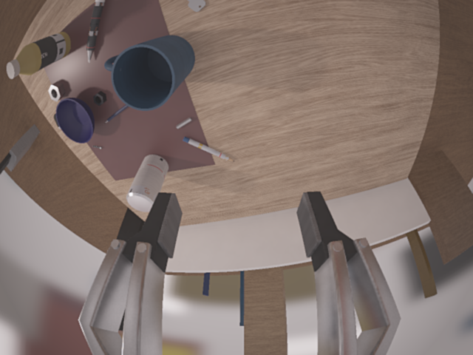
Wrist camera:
> Need the left-right offset of the driver bit wrt the fingertips. A rough figure will do.
10cm to the left
> The marker near 94,27, relative to the gripper: left side or right side?
left
> In which direction and by how much should the end effector translate sideways to align with the pen near 207,149? A rough figure will do.
6cm to the left
> For alignment with the mug, is a left correction of the hand required? Yes or no?
yes
